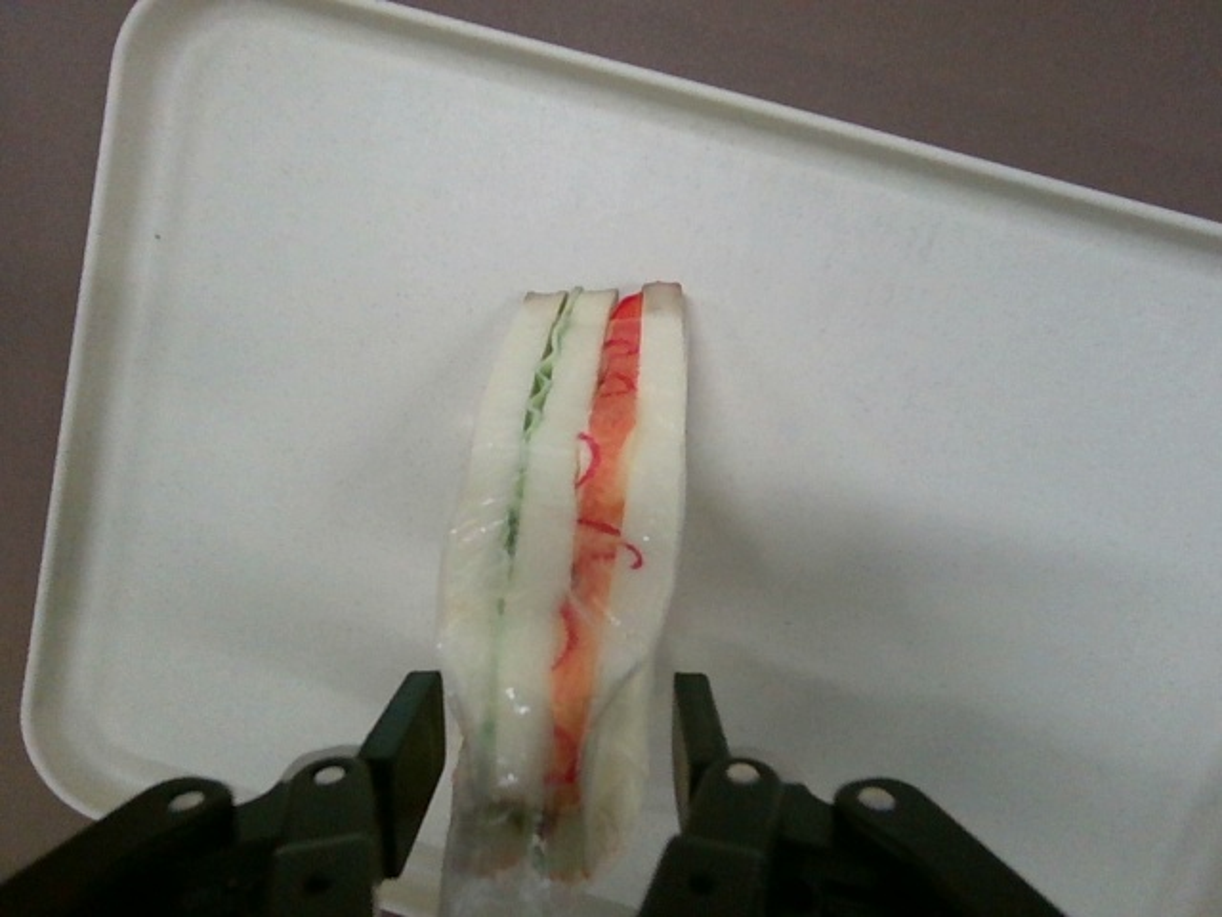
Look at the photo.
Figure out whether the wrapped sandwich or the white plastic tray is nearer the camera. The wrapped sandwich
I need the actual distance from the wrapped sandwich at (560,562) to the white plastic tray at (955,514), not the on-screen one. Approx. 125 millimetres
